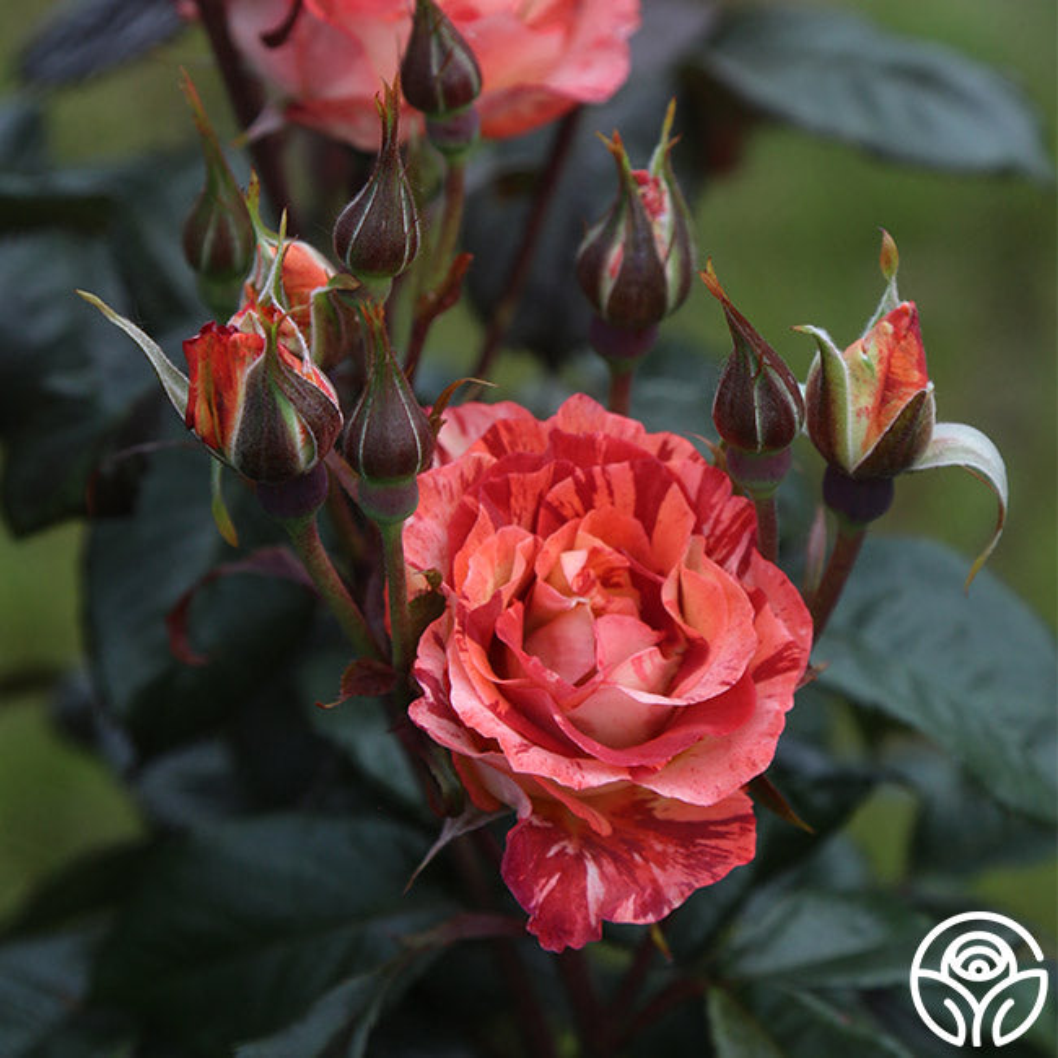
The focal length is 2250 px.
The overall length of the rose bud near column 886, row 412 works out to 2in.
